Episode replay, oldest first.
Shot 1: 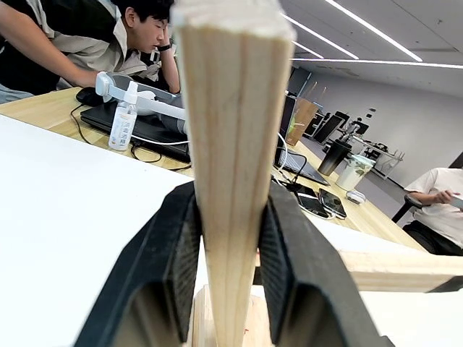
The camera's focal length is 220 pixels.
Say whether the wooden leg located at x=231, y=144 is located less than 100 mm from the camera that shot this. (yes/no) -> Yes
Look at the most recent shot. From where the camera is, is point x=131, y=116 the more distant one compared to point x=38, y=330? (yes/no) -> Yes
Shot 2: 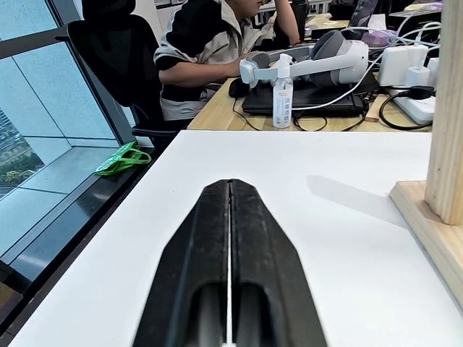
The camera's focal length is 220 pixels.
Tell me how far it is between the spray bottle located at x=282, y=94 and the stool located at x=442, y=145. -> 291 mm
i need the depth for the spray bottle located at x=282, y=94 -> 434 mm
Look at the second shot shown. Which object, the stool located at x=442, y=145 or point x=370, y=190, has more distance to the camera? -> Point x=370, y=190
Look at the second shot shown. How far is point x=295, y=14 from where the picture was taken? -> 1059 mm
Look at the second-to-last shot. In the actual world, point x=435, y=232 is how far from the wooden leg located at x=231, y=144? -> 1850 mm
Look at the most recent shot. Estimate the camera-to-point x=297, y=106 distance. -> 496 mm
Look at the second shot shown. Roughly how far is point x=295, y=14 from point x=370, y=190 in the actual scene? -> 1118 mm
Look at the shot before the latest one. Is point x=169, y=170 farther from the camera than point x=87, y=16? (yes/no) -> No
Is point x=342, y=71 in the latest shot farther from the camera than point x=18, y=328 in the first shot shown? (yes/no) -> Yes
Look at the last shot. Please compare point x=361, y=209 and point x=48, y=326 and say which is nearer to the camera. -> Point x=48, y=326
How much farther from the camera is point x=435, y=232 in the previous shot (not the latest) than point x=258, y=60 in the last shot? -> 748 mm
